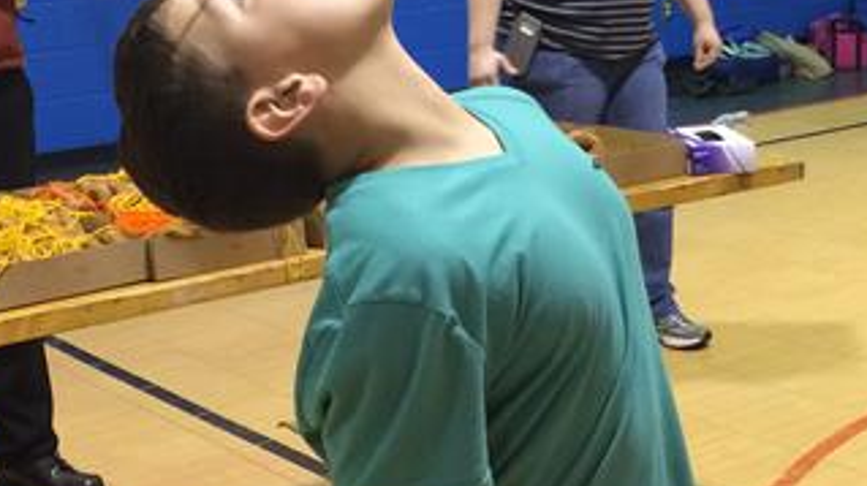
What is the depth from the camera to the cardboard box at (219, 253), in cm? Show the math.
Edges: (149, 258), (305, 236)
Actual size parallel to the image plane ~ 26.5 cm
Size in the image = sqrt((305 - 149)**2 + (258 - 236)**2) = 158 px
Focal length ~ 1740 px
Distance = focal length * actual size / size in the image = 1740 * 26.5 / 158 = 291.8 cm
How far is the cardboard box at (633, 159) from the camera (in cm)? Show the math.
Edges: (564, 129), (687, 172)
Actual size parallel to the image plane ~ 26.1 cm
Size in the image = sqrt((687 - 564)**2 + (172 - 129)**2) = 130 px
Distance = focal length * actual size / size in the image = 1740 * 26.1 / 130 = 349.3 cm
